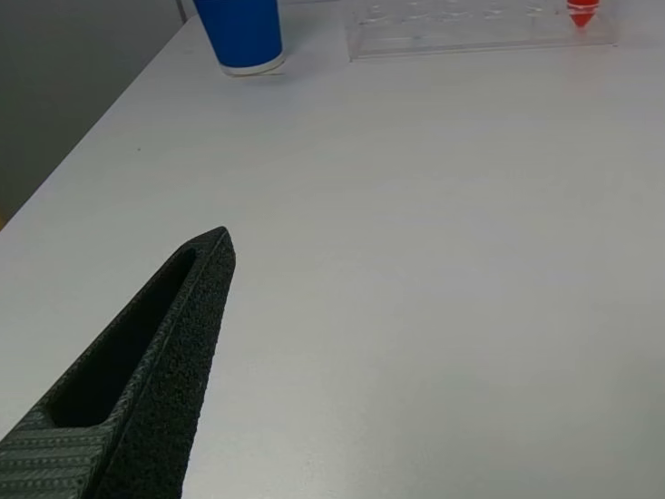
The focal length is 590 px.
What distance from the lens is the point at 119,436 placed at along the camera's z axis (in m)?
0.078

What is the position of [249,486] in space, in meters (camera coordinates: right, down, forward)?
(-0.032, 0.094, 0.237)

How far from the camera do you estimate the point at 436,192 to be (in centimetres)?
36.4

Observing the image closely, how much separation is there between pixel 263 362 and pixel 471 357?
0.098m

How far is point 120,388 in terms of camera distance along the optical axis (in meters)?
0.090

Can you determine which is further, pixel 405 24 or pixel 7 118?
pixel 7 118

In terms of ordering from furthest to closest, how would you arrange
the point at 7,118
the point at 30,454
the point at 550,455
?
the point at 7,118 → the point at 550,455 → the point at 30,454

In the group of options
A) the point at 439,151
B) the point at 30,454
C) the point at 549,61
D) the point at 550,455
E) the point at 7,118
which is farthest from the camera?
the point at 7,118

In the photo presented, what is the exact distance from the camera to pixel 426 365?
264 millimetres

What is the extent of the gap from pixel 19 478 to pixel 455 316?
231 mm

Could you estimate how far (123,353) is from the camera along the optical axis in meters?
0.093

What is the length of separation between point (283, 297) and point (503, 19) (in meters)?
0.364

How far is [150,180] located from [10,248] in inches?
3.69

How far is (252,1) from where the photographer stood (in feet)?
1.645

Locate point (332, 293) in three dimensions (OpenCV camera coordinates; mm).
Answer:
(1, 23, 312)

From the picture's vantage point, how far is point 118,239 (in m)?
0.384

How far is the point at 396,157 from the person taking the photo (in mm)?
402

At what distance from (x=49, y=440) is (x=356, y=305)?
0.229 metres

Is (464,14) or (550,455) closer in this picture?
(550,455)

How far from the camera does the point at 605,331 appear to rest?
0.258 metres

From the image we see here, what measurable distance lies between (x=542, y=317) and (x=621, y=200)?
109 millimetres

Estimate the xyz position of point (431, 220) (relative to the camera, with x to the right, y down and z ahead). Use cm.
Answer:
(6.0, -1.8, 34.4)

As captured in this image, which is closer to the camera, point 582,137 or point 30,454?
point 30,454
